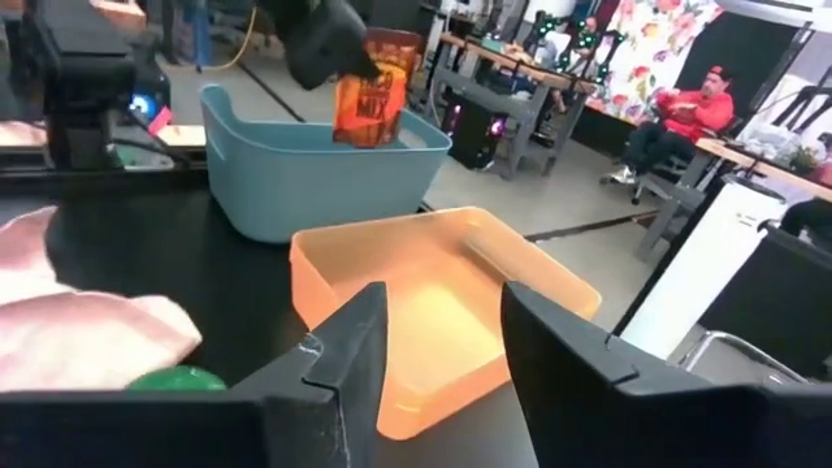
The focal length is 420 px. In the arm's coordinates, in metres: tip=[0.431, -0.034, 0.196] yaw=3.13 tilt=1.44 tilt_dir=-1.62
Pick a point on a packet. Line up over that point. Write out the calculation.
Packet: pixel (367, 102)
Going straight down, the gripper lands: below the image
Error right in the image ≈ -0.051 m
Error up in the image ≈ 0.357 m
Image right, in the arm's axes = (cos(yaw), sin(yaw)) = (cos(3.13), sin(3.13)) = (-1.000, 0.012)
Image up, in the arm's axes = (-sin(yaw), cos(yaw)) = (-0.012, -1.000)
Move = error right × image right + error up × image up = -0.051 × (-1.000, 0.012) + 0.357 × (-0.012, -1.000) = (0.047, -0.358) m
Goal = tip + move = (0.431, -0.034) + (0.047, -0.358) = (0.478, -0.392) m
Distance to move = √(0.047² + (-0.358)²) = 0.361 m
Lined up already (within 0.02 m)? 0.361 ≥ 0.02, so no
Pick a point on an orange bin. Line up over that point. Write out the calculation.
Orange bin: pixel (429, 306)
Going straight down, the gripper lands: below the image
Error right in the image ≈ 0.058 m
Error up in the image ≈ 0.261 m
Image right, in the arm's axes = (cos(yaw), sin(yaw)) = (cos(3.13), sin(3.13)) = (-1.000, 0.012)
Image up, in the arm's axes = (-sin(yaw), cos(yaw)) = (-0.012, -1.000)
Move = error right × image right + error up × image up = 0.058 × (-1.000, 0.012) + 0.261 × (-0.012, -1.000) = (-0.061, -0.260) m
Goal = tip + move = (0.431, -0.034) + (-0.061, -0.260) = (0.370, -0.294) m
Distance to move = √((-0.061)² + (-0.260)²) = 0.267 m
Lined up already (within 0.02 m)? 0.267 ≥ 0.02, so no
